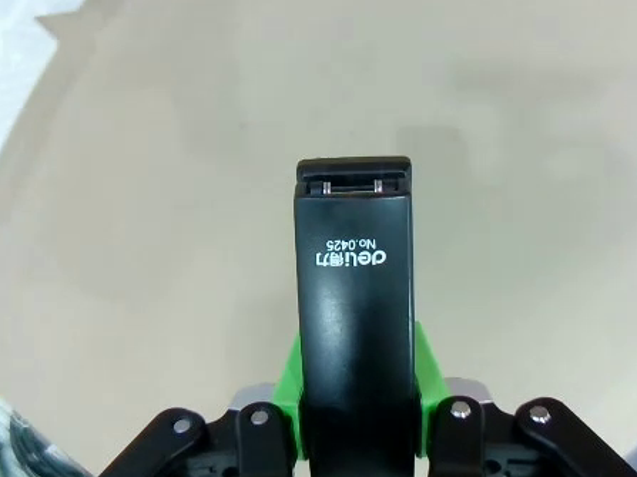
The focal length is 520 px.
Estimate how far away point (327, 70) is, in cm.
27.2
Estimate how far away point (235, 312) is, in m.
0.319
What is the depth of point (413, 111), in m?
0.277
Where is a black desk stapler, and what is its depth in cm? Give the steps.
Pixel: (354, 329)
Endpoints: (301, 341), (415, 339)
Size in pixels = sqrt((415 - 301)^2 + (341 - 339)^2) = 114 px
Real size: about 2.5 cm
Distance from the camera = focal length * real size / size in pixels = 520 * 2.5 / 114 = 11.4 cm
